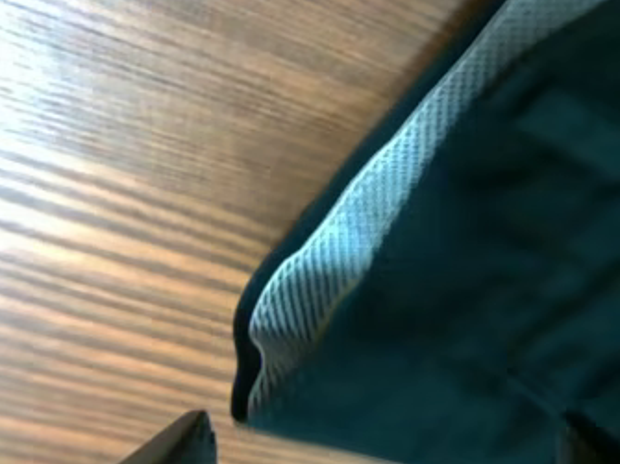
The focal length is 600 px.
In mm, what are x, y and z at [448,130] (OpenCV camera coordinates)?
(27, -20, 114)

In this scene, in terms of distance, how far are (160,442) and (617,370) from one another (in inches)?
4.93

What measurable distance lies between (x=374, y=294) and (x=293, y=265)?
20mm

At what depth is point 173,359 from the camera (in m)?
0.159

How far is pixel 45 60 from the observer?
10.8cm

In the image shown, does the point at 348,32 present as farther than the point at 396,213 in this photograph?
No

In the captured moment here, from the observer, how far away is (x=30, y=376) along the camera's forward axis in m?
0.162

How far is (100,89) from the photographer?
0.365 feet

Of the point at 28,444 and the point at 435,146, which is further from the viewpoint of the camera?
the point at 28,444

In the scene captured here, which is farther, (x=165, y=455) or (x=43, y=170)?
(x=43, y=170)

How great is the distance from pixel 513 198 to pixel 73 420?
0.133m

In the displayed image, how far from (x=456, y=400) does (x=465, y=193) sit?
6.3 cm

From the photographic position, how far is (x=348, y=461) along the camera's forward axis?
19.6cm

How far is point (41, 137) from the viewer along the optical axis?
11.7 centimetres

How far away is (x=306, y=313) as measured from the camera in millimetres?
141

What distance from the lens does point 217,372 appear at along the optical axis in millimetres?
163

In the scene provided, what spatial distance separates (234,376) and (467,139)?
0.297ft

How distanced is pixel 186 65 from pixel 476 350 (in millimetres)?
95

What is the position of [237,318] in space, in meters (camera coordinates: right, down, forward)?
(-0.017, 0.021, 0.147)

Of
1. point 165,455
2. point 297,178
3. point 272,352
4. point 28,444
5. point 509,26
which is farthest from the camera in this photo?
point 28,444

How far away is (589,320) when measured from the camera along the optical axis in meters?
0.143

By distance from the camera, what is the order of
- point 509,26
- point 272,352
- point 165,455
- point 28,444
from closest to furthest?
point 165,455
point 509,26
point 272,352
point 28,444

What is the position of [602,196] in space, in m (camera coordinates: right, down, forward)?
(0.063, -0.008, 0.122)
